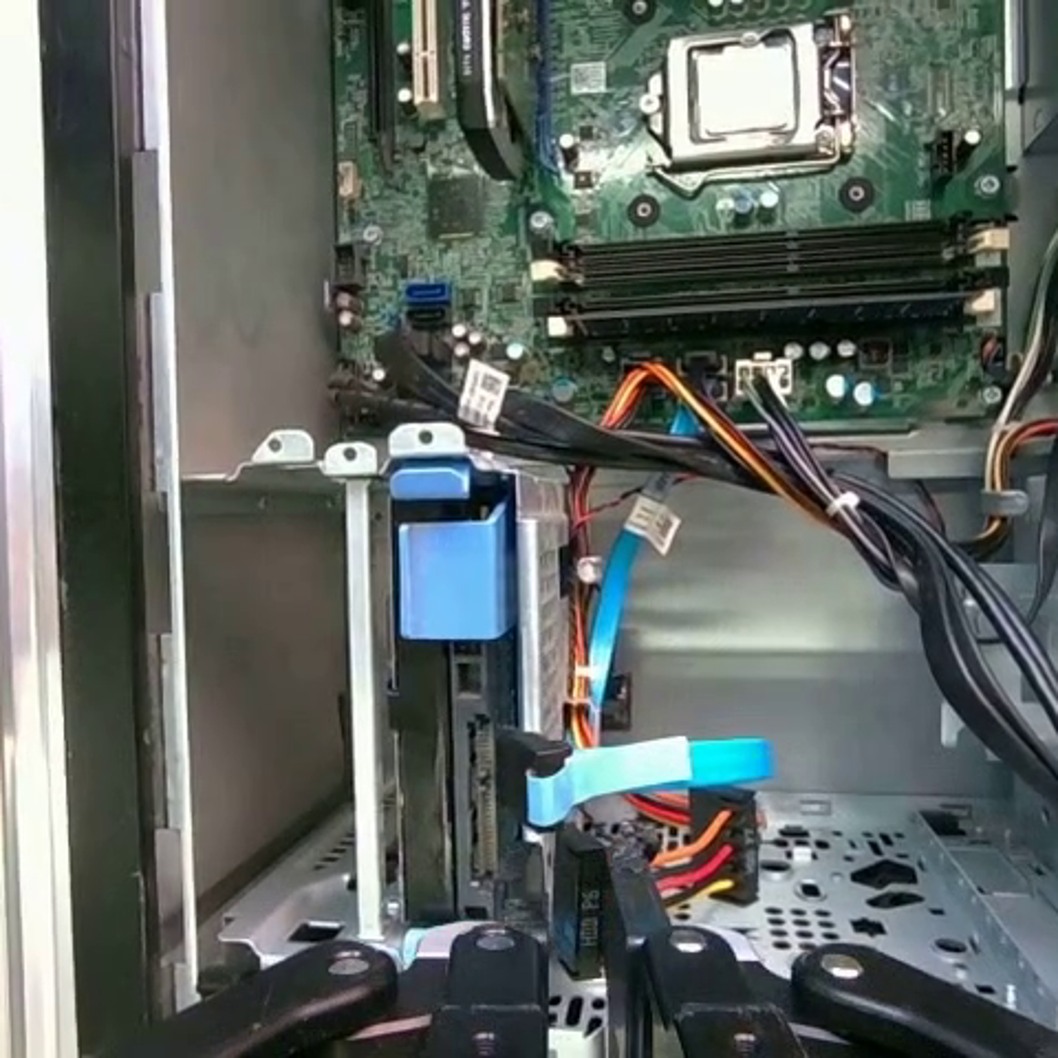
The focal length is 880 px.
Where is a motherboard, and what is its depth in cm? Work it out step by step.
Position in the image: (730, 192)
Endpoints: (338, 213), (1008, 213)
Size in the image = 1008 - 338 = 670 px
True size ≈ 24.3 cm
Depth = focal length × true size / size in the image = 880 × 24.3 / 670 = 31.9 cm
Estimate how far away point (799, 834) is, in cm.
31.6
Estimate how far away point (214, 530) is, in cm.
25.6
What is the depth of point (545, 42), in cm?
31.7
